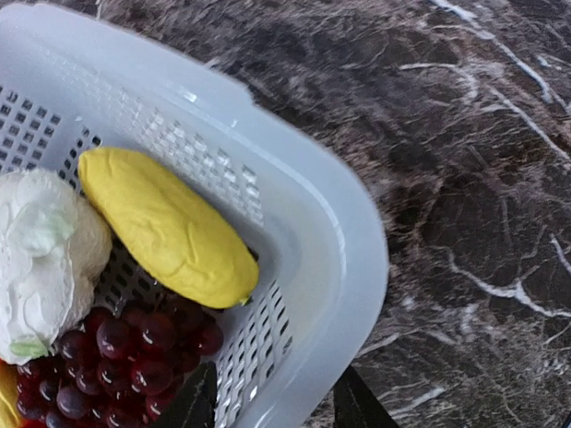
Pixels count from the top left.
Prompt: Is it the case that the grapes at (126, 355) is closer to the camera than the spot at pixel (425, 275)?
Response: yes

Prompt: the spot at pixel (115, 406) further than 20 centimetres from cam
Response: no

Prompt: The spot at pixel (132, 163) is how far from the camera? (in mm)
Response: approximately 134 millimetres

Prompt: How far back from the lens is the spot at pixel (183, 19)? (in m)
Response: approximately 0.21 metres

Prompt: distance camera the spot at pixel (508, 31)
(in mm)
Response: approximately 177 millimetres

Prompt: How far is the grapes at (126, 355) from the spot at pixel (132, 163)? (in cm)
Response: approximately 9 centimetres

